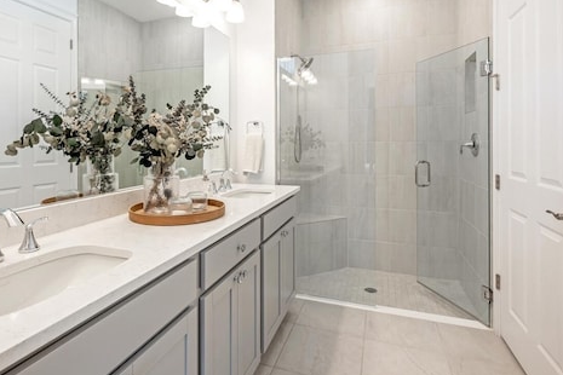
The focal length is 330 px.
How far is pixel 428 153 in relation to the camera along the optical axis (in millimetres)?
2924

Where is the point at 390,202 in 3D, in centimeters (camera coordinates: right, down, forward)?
(105, 14, 327)

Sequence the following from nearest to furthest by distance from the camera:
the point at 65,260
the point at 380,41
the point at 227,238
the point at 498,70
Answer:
the point at 65,260 → the point at 227,238 → the point at 498,70 → the point at 380,41

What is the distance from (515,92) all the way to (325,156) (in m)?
1.48

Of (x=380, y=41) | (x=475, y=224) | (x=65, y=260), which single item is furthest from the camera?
(x=380, y=41)

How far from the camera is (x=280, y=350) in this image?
6.50 ft

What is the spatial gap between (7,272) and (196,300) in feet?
1.75

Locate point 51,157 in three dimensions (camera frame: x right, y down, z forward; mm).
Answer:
(-864, -112, 1171)

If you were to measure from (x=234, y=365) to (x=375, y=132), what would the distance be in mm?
2530

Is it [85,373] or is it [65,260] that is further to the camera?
[65,260]

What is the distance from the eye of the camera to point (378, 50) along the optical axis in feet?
10.6

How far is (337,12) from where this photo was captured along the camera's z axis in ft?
10.8

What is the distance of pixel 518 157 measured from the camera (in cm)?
181

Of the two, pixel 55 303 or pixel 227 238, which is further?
pixel 227 238

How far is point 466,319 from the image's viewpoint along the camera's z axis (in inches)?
93.6

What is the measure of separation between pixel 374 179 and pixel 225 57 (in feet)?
5.79

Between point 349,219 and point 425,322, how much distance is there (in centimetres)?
108

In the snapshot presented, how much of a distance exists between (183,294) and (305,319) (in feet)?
5.05

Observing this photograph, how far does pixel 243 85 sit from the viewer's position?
2635mm

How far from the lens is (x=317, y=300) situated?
264 cm

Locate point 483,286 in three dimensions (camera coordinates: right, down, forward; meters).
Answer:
(1.35, 0.66, 2.32)

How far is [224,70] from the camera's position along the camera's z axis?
242cm

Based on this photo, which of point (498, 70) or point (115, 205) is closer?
point (115, 205)
